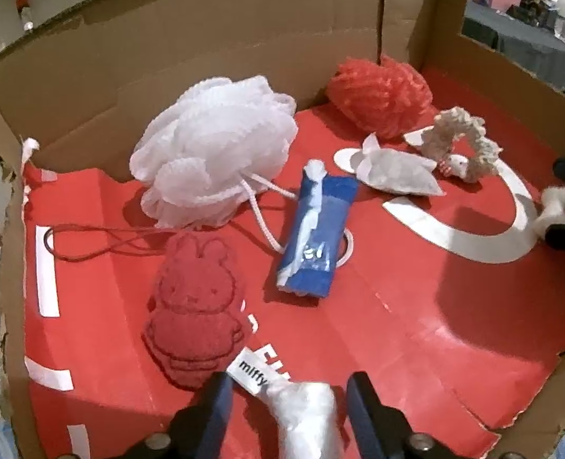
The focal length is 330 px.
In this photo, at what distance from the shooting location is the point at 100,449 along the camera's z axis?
0.086 metres

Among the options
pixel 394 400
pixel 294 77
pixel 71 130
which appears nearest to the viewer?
pixel 394 400

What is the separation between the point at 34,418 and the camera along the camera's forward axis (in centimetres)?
7.0

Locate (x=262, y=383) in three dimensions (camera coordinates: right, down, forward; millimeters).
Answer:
(-8, 60, 118)

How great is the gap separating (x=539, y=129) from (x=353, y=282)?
218 mm

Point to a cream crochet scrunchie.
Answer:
[463,143]

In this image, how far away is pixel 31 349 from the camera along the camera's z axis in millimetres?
90

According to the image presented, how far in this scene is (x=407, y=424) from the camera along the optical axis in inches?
3.01

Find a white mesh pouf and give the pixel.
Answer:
(214, 164)

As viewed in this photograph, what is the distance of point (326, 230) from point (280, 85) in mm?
141

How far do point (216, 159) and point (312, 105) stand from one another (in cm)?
15.0

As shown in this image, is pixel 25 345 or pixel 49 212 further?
pixel 49 212

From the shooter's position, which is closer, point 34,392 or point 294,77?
point 34,392

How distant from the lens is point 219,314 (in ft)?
0.402

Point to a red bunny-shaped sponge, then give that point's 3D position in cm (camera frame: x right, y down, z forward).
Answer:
[196,313], at (-3.4, 3.2, 12.1)

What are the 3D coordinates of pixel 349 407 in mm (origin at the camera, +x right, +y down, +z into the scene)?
(25, 64, 104)

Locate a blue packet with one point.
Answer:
(318, 236)

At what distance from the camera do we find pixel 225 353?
0.384 feet

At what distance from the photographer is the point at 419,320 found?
0.141 m

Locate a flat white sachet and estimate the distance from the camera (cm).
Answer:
(397, 172), 19.3 cm

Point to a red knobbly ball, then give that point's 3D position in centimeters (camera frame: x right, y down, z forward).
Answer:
(381,90), at (6.7, -10.0, 20.6)

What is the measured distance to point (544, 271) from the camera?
0.155 m

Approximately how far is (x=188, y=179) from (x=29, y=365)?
0.343 ft
